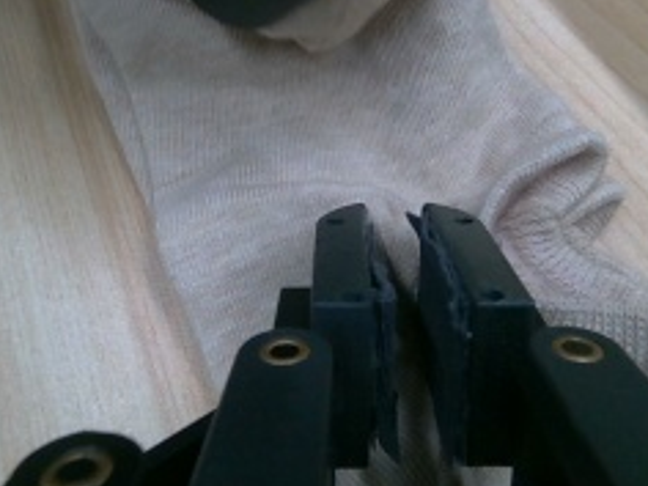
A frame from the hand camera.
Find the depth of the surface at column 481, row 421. Approximately 7.1cm
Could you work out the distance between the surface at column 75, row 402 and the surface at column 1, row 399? Approximately 1.4cm
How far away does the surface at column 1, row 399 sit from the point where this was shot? Approximately 11.1cm
